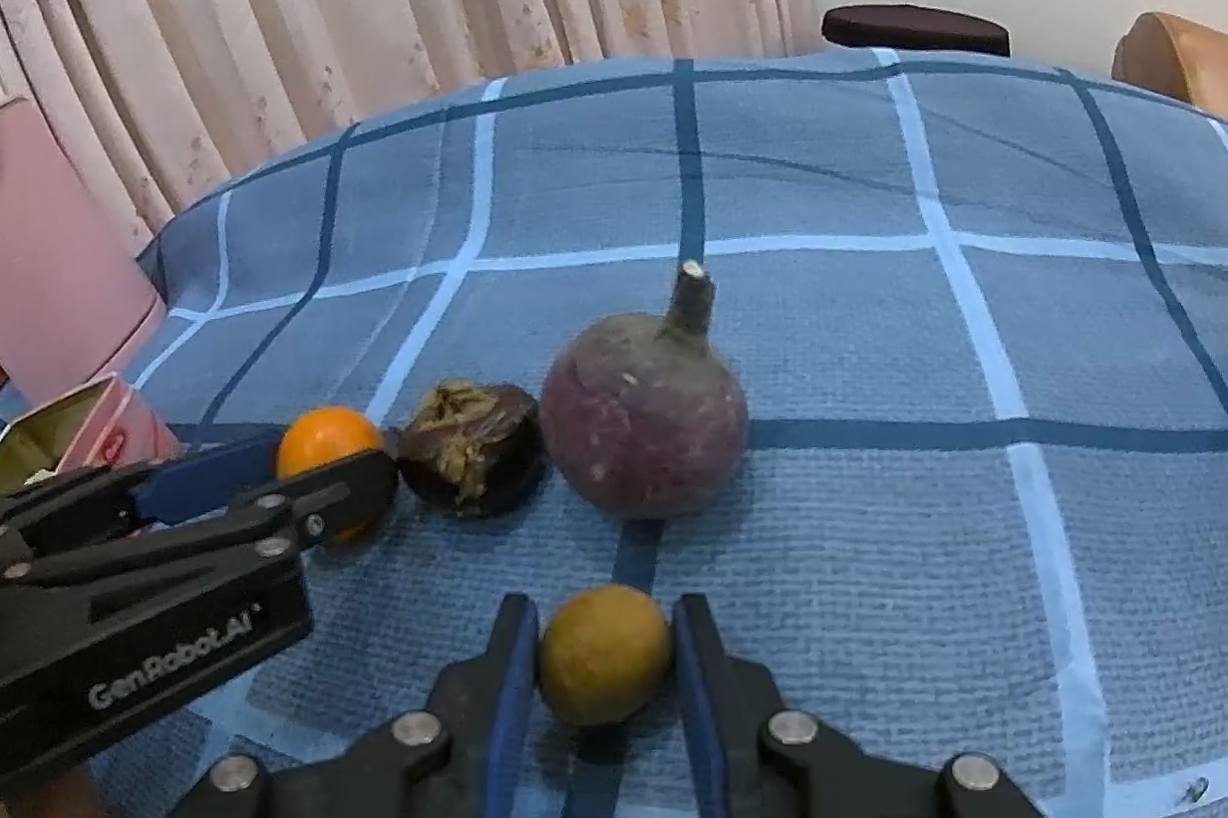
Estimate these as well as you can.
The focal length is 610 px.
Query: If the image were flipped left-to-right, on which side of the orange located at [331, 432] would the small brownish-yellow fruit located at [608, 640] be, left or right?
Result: left
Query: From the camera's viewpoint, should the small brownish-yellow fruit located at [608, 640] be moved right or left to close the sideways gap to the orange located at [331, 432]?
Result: left
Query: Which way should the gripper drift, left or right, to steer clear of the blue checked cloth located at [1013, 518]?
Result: left
